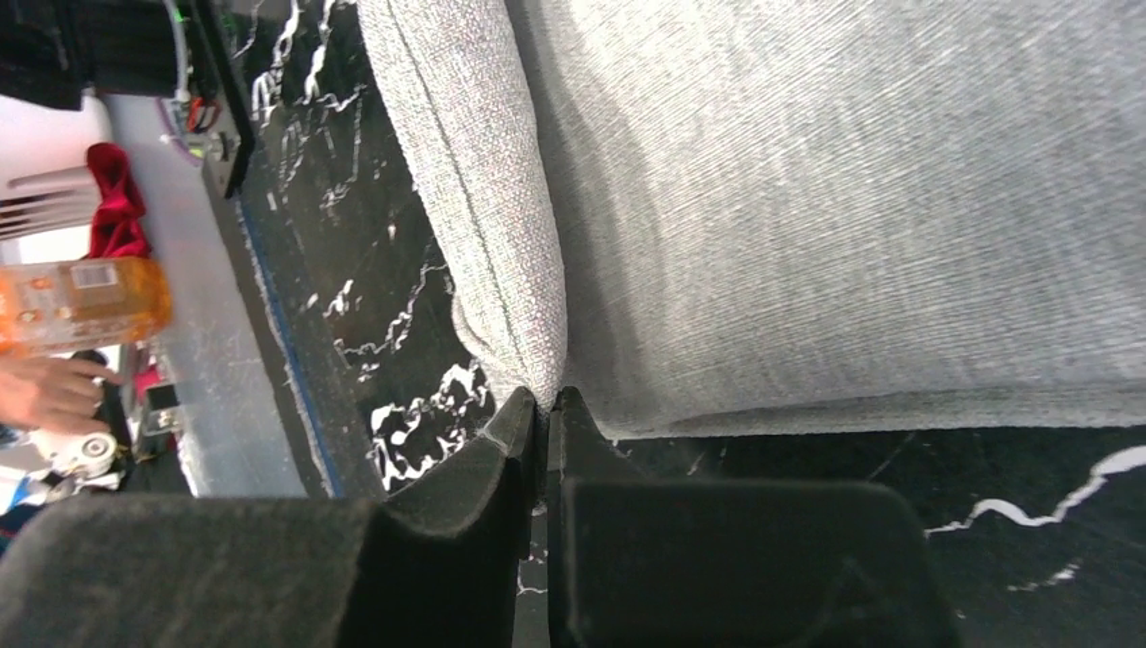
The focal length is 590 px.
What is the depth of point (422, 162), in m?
0.148
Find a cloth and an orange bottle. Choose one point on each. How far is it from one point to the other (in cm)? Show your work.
Cloth: at (116, 230), depth ≈ 62.9 cm
Orange bottle: at (93, 303), depth ≈ 58.7 cm
Difference in the image plane ≈ 8.2 cm
Depth difference = 62.9 - 58.7 = 4.2 cm
Straight-line distance = √(difference in the image plane² + depth difference²) = √(8.2² + 4.2²) = 9.2 cm
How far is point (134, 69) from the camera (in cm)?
36.6
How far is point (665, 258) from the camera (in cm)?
14.5
